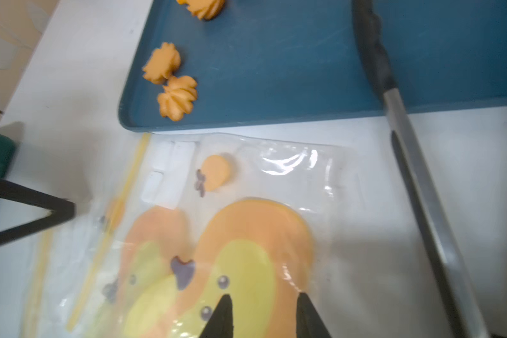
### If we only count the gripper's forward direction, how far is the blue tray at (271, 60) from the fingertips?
That'd be 14.4 centimeters.

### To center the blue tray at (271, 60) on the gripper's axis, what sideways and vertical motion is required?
It's 0.8 centimeters to the right and 9.5 centimeters up.

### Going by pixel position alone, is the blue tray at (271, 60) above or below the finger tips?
In the photo, the blue tray at (271, 60) is above the finger tips.

